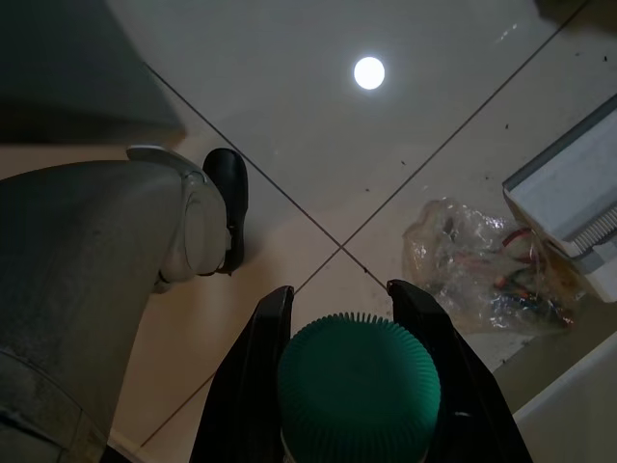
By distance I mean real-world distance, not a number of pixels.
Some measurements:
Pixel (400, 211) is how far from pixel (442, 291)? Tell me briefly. Pixel (442, 291) and pixel (400, 211) are 135 mm apart.
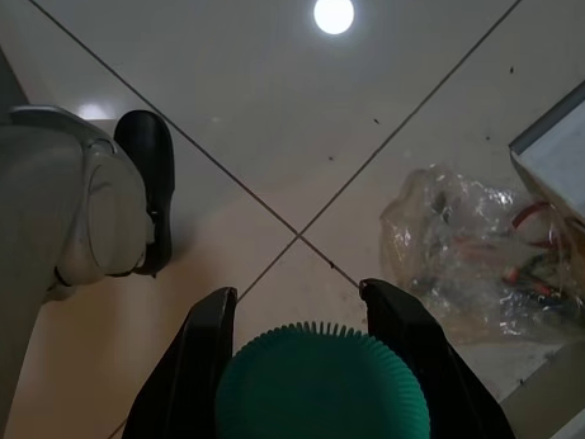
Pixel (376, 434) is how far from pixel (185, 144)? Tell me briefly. Pixel (185, 144) and pixel (376, 434) are 562 mm apart.
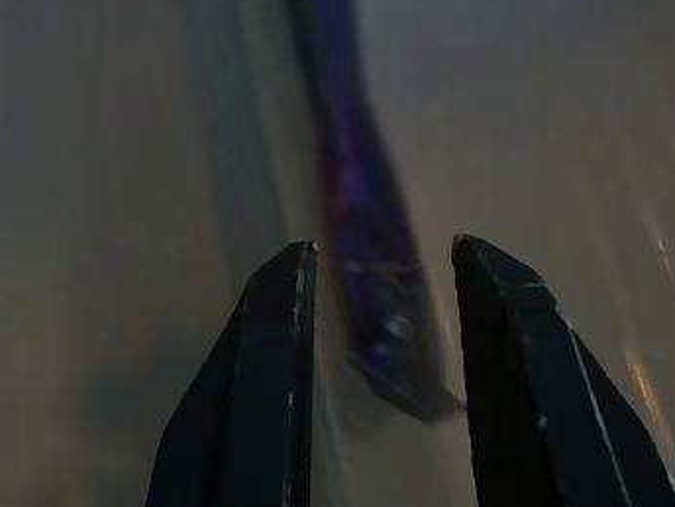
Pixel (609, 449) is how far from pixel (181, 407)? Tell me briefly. Pixel (181, 407) and pixel (609, 449) are 40 mm apart.
